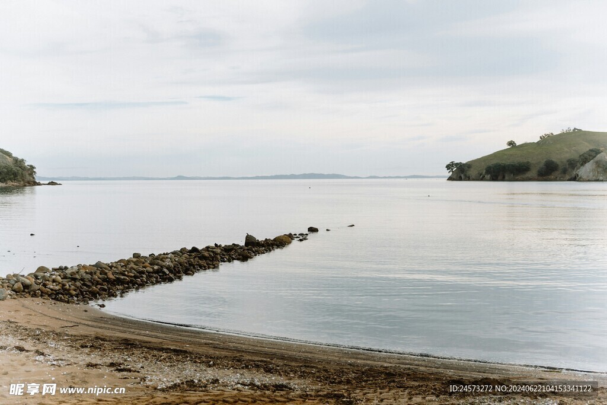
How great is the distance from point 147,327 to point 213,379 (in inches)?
214

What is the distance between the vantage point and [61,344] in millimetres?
11195

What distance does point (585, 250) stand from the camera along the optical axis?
30641 mm

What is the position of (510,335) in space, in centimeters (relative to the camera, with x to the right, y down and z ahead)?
(562, 360, 1356)

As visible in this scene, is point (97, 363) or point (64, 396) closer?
point (64, 396)

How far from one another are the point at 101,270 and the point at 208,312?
7691mm

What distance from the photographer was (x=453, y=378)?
9.93 m

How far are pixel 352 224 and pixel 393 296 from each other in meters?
31.6

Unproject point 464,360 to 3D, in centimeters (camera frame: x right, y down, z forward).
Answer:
(372, 364, 1156)

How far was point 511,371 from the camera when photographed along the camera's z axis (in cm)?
1070

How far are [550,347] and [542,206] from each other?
69.1 m

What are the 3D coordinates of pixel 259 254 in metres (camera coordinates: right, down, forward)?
(-2.74, 3.20, 31.00)

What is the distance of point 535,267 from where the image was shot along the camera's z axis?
2461 cm

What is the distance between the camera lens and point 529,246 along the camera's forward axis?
1287 inches

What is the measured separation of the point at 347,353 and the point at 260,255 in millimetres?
19039

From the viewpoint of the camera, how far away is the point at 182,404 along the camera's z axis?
24.8 feet

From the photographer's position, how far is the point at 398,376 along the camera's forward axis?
994cm

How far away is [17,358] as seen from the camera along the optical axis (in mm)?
9719

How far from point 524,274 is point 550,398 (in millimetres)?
15417

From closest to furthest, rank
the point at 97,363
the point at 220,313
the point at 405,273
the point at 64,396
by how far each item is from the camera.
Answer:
the point at 64,396
the point at 97,363
the point at 220,313
the point at 405,273

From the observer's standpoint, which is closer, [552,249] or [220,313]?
[220,313]

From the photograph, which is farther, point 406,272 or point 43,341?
point 406,272

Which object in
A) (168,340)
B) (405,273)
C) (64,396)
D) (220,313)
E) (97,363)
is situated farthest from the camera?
(405,273)
